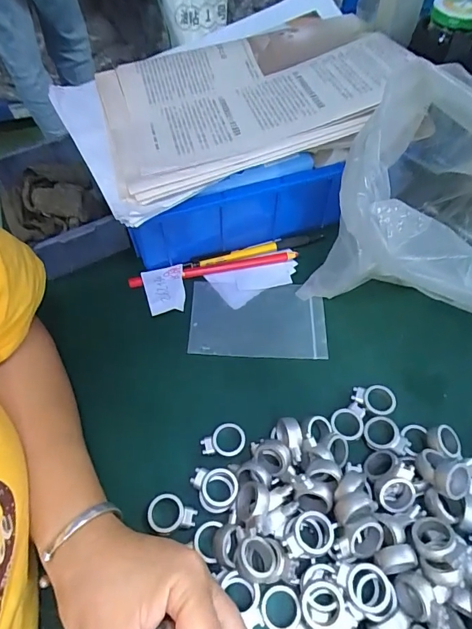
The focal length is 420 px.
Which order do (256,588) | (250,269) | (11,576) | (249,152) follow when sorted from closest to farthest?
(11,576), (256,588), (249,152), (250,269)

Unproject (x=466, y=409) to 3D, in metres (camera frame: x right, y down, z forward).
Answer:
(0.190, 0.079, 0.347)

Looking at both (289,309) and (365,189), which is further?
(289,309)

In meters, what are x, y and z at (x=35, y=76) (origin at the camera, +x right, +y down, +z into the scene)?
(-0.802, -0.950, 1.677)

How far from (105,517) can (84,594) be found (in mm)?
42

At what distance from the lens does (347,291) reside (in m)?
0.410

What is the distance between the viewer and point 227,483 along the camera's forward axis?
30.6 cm

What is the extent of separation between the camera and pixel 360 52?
39.5 cm

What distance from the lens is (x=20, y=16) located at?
1.480m

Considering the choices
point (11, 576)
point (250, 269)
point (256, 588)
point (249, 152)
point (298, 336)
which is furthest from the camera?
point (250, 269)

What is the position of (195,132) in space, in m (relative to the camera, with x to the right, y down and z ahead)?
(-0.038, -0.172, 0.398)

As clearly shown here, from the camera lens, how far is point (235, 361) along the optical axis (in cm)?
37.4

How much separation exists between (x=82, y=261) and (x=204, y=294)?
0.135m

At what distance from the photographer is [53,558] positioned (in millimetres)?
226

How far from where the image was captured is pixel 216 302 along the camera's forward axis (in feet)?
1.341

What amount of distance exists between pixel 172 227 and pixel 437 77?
239 mm

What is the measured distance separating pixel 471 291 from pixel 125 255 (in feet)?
1.076

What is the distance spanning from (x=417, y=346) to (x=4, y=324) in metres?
0.328

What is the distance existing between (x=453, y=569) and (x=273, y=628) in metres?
0.117

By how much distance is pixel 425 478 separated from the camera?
300mm

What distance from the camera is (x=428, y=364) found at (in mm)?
368

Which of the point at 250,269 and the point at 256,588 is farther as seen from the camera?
the point at 250,269

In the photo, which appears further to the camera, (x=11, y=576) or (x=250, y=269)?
(x=250, y=269)
